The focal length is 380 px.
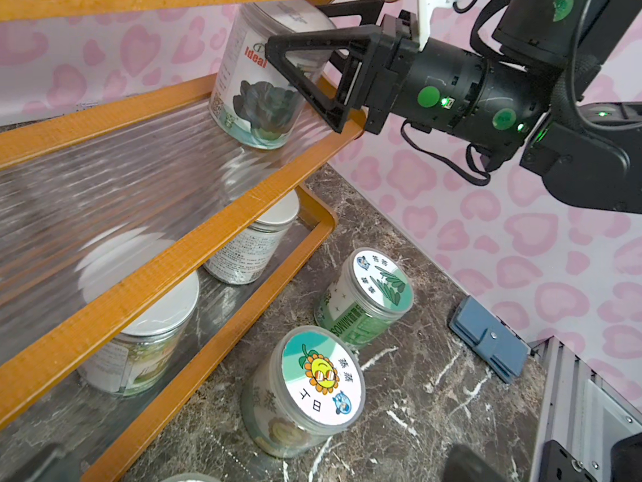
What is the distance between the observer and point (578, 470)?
1.735ft

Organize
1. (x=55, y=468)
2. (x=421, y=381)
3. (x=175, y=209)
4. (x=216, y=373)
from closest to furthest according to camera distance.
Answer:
(x=55, y=468) → (x=175, y=209) → (x=216, y=373) → (x=421, y=381)

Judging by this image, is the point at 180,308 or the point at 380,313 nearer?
the point at 180,308

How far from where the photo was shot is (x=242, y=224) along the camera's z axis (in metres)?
0.27

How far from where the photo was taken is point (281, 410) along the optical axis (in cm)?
30.6

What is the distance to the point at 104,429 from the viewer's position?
0.28m

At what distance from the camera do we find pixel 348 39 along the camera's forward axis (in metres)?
0.26

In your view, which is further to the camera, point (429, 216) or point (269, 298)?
point (429, 216)

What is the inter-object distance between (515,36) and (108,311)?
306mm

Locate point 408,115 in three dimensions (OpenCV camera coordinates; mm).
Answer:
(62, -88, 303)

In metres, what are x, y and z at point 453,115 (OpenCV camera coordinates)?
(0.093, -0.086, 0.301)

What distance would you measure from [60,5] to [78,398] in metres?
0.29

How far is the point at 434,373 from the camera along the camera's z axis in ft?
1.71

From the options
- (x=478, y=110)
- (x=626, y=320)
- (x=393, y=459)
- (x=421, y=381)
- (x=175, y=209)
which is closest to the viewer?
(x=175, y=209)

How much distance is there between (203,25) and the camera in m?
0.60

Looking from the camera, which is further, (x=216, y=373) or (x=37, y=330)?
(x=216, y=373)

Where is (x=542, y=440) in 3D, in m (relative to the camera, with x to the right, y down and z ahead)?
(0.279, 0.242, 0.543)

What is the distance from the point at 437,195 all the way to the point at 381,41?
0.52 m

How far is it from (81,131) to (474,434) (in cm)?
51.4

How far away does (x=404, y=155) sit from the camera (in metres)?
0.75

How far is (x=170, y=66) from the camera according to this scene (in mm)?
602

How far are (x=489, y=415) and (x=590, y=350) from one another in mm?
303

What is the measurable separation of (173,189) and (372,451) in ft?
1.04
